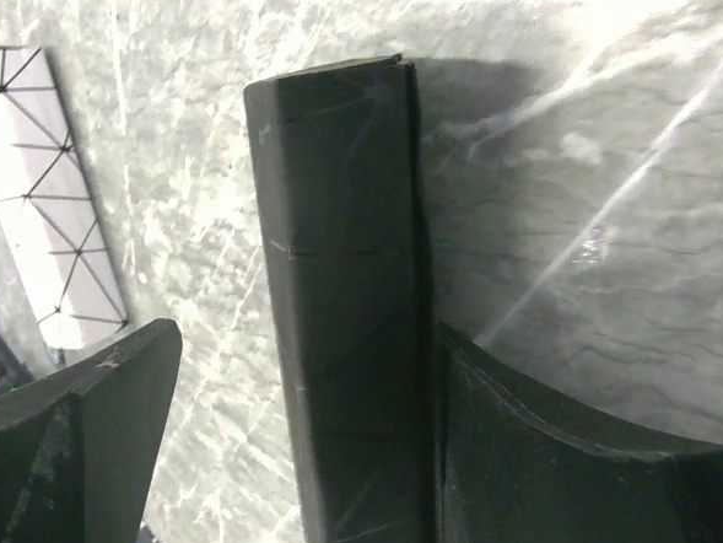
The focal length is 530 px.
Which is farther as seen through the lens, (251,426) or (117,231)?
(117,231)

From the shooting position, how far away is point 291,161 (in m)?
0.108

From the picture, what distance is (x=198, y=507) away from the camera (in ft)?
1.077

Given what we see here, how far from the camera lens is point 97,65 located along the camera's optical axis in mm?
236

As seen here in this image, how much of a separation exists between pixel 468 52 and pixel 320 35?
47 mm

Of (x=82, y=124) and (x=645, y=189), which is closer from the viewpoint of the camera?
(x=645, y=189)

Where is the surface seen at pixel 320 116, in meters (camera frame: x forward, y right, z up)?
(0.107, -0.008, 0.031)

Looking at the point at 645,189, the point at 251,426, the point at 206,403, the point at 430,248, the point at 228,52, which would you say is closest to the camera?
the point at 645,189

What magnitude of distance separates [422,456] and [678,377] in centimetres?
5.8

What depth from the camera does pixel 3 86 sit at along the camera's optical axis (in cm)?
24.9

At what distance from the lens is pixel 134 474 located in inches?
4.36

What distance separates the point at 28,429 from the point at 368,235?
0.071 metres

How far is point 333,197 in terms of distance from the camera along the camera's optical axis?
0.365 feet

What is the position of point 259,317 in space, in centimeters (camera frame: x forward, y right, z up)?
(21.4, -4.2, -1.9)

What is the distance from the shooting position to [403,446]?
0.420ft

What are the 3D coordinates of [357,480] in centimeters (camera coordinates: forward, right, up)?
(12.9, -0.1, -5.0)

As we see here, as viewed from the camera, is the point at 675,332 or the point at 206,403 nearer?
the point at 675,332

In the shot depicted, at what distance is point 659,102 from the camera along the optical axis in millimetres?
102

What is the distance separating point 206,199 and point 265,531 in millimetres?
175

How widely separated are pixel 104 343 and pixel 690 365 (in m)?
0.309

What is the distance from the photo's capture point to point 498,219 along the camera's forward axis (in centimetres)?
13.1

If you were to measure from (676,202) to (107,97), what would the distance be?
23.5 centimetres

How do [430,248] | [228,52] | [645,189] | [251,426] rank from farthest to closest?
[251,426] → [228,52] → [430,248] → [645,189]
